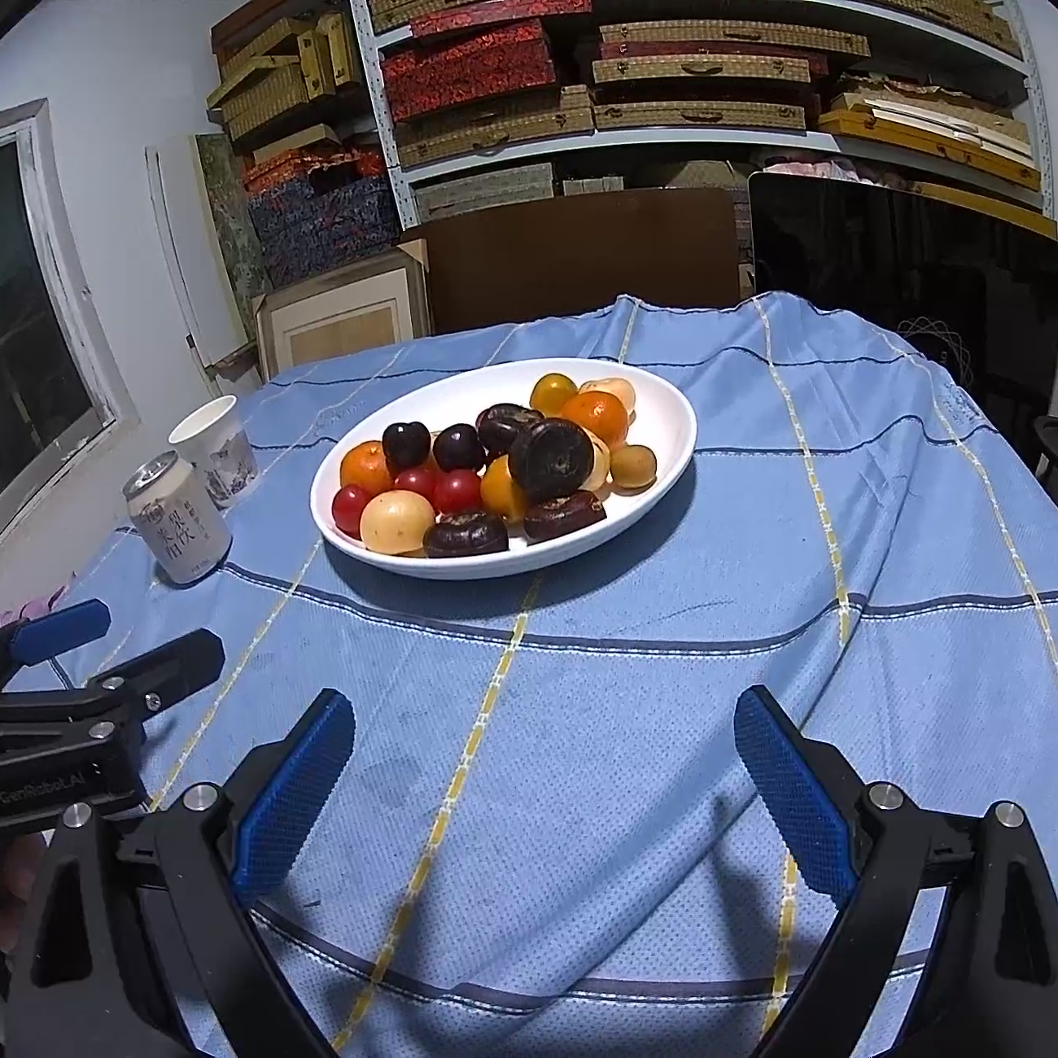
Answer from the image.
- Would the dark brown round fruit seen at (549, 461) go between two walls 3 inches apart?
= yes
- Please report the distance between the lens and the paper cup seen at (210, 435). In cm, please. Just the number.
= 34.3
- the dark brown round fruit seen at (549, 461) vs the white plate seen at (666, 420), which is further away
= white plate
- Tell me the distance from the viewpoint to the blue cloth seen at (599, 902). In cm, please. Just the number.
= 14.0
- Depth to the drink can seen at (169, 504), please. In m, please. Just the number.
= 0.279
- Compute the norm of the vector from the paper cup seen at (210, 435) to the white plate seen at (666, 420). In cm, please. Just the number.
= 36.3
